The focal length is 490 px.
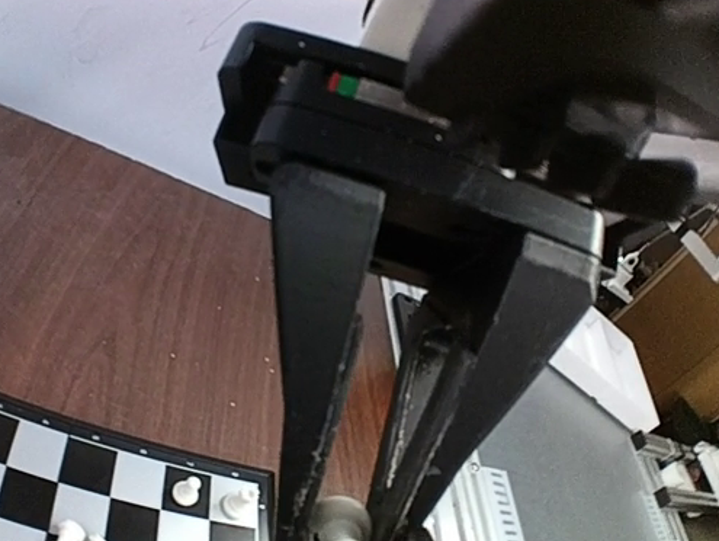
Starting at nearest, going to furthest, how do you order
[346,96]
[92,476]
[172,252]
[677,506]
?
[346,96]
[92,476]
[172,252]
[677,506]

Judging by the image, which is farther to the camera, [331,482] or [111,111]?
[111,111]

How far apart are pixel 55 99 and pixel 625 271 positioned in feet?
4.31

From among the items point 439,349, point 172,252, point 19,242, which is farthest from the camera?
point 172,252

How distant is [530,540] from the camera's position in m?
0.42

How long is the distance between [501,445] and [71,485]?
1.430 feet

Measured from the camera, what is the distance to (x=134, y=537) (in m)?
0.23

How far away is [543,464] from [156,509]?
44.8 centimetres

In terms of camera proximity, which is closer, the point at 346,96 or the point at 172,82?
the point at 346,96

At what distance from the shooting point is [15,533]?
18.8cm

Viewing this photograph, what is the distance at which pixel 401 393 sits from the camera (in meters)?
0.12

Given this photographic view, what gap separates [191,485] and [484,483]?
304 millimetres

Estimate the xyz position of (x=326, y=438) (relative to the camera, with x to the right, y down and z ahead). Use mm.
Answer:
(-6, 32, 89)

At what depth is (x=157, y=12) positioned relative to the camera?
45.8cm

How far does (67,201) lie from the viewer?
400 mm

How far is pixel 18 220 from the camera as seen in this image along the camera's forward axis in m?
0.35

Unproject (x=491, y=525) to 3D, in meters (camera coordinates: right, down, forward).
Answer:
(0.126, 0.241, 0.410)

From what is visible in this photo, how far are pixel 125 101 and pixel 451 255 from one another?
53.3 centimetres

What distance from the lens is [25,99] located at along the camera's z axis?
488 mm

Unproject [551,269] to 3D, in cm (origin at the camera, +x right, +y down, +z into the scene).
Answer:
(3.5, 0.0, 8.4)

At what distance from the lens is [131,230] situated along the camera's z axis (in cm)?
42.6

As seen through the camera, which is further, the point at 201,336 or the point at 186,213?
the point at 186,213

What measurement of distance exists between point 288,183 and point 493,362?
0.05m
